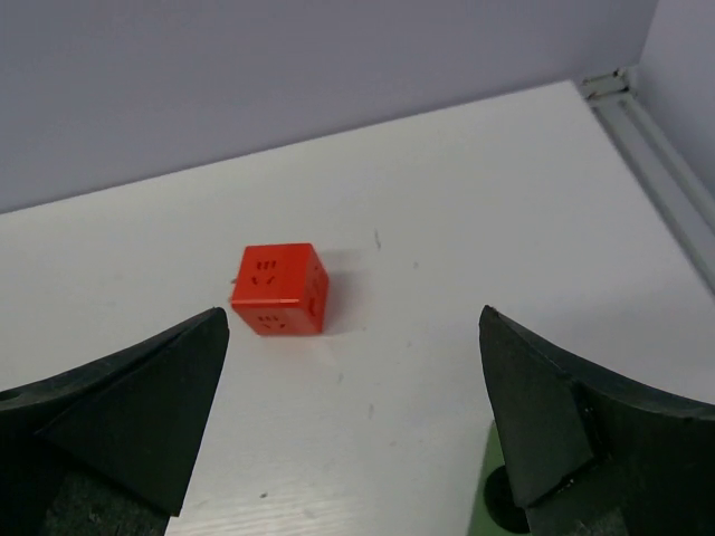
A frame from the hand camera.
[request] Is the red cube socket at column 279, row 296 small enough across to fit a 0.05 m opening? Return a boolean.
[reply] false
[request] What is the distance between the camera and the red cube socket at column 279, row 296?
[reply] about 332 mm
